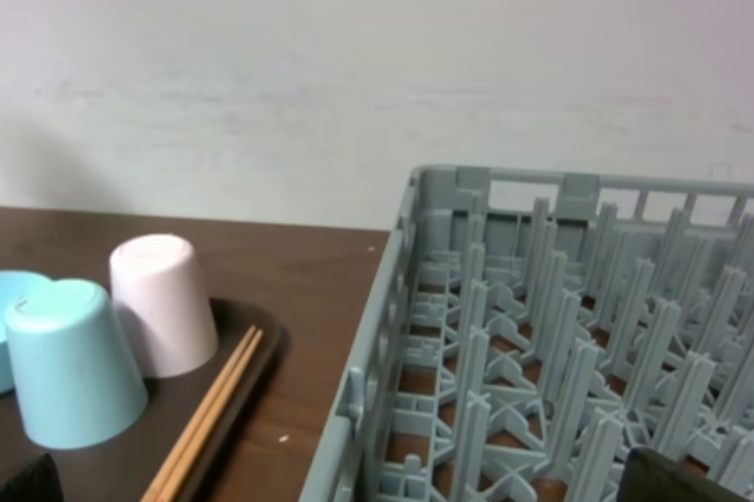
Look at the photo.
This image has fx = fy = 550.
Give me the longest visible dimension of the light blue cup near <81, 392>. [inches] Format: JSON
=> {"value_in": 3.9}
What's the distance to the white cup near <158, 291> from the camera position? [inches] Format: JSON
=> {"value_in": 14.1}
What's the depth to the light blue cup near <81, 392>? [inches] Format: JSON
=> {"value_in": 12.3}
